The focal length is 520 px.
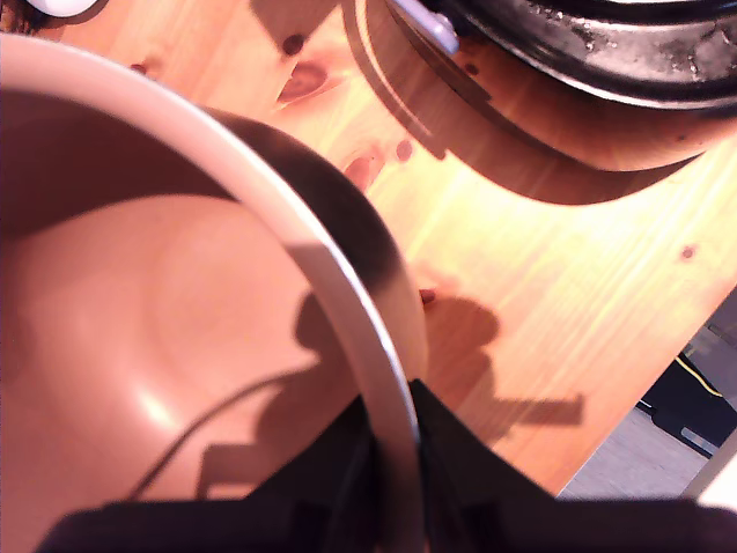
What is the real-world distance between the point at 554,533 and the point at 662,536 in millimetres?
10

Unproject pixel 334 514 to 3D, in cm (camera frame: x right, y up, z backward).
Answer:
(-0.5, -3.5, -7.7)

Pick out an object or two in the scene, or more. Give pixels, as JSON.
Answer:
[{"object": "cooker", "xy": [577, 46]}]

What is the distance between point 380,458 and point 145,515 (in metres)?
0.052

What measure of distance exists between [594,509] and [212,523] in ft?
0.133

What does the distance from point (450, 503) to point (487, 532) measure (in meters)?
0.021

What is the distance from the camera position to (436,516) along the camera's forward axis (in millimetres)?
94

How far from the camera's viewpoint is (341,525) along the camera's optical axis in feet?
0.264

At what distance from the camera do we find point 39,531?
158mm

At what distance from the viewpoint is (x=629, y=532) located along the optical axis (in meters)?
0.052

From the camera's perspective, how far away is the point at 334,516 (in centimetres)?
7.7

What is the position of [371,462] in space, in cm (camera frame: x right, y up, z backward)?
(0.1, -3.6, -10.2)

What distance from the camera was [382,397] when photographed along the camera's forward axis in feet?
0.317

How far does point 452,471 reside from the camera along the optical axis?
0.086 m

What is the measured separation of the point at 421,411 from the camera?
0.110 m
